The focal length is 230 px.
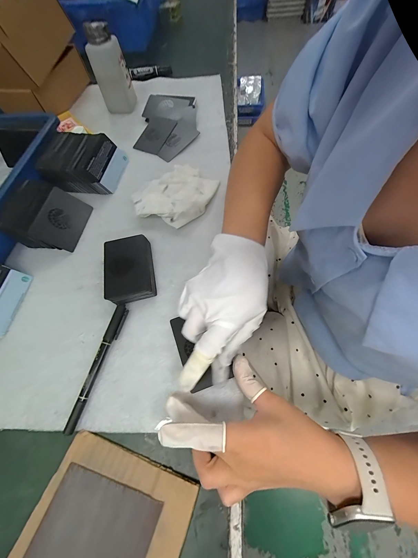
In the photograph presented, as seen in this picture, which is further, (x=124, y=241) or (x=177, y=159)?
(x=177, y=159)

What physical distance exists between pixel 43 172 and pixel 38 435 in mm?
345

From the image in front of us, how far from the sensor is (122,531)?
0.633 feet

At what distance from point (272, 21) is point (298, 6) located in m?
0.221

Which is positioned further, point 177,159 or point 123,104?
point 123,104

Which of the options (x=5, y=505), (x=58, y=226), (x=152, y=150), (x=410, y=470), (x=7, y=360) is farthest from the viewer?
(x=152, y=150)

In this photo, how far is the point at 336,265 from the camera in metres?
0.227

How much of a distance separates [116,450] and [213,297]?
175 mm

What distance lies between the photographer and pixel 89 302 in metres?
0.297

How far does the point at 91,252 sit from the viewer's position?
329 millimetres

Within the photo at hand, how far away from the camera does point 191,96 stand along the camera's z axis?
462 millimetres

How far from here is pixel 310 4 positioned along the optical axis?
1821 millimetres

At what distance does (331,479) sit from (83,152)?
1.608 feet

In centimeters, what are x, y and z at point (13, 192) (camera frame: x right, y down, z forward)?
(-26.5, -11.7, 31.2)

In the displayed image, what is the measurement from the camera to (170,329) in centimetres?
27.6

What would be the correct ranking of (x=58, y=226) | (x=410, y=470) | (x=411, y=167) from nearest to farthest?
(x=411, y=167) < (x=410, y=470) < (x=58, y=226)

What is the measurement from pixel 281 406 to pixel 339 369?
0.562 ft

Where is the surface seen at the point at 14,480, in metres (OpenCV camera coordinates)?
(-0.187, 0.193, 0.220)

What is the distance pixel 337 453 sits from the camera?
0.189 metres

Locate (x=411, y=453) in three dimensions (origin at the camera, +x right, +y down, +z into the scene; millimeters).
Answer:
(172, 148, 196)

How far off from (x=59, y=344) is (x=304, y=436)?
27.9 cm

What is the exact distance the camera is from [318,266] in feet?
0.804

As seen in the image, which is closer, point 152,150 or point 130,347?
point 130,347
